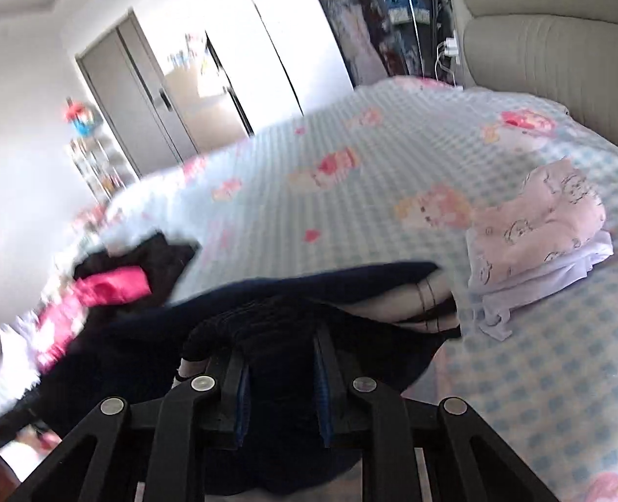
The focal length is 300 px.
the surface at x=136, y=160 vs the folded pale pink garment closest	folded pale pink garment
depth order the surface at x=264, y=401 vs the surface at x=140, y=57 - farther	surface at x=140, y=57
